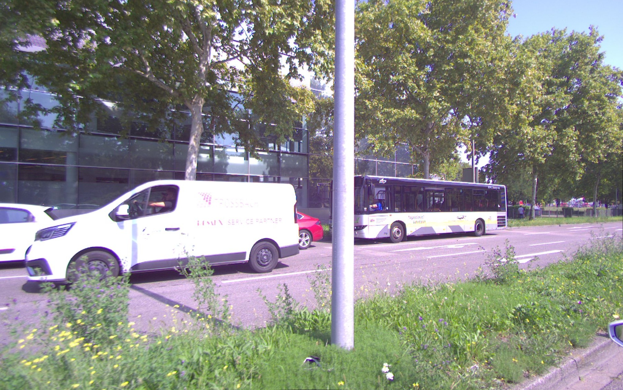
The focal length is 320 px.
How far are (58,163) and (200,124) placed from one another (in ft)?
36.7

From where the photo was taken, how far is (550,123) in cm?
2722

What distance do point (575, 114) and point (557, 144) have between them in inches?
190

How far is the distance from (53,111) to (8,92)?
293cm

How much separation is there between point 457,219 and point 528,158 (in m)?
13.9

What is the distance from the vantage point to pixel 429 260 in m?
8.35

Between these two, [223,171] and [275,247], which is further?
[223,171]

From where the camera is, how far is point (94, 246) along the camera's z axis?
543 cm

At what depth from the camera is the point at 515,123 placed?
16435 mm

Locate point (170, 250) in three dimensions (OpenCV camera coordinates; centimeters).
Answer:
(-269, 95, 601)

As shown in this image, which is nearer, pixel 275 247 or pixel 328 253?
pixel 275 247

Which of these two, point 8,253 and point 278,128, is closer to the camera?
point 8,253

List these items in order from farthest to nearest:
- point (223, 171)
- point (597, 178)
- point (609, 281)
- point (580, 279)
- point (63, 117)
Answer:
point (597, 178)
point (223, 171)
point (63, 117)
point (580, 279)
point (609, 281)

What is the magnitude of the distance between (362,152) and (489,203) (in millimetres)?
7461

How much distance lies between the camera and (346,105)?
2488 mm

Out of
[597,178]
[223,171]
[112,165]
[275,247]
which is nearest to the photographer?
[275,247]

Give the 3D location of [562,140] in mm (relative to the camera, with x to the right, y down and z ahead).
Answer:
(18927, -4154, 24304)

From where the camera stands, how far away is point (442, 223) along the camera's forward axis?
15.0m

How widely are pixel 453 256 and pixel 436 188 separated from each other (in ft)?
30.7

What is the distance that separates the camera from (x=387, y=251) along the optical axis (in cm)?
1005

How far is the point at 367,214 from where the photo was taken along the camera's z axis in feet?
40.9

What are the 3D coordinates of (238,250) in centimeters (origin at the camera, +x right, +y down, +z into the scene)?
(-156, 105, 659)

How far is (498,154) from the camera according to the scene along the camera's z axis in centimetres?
2842
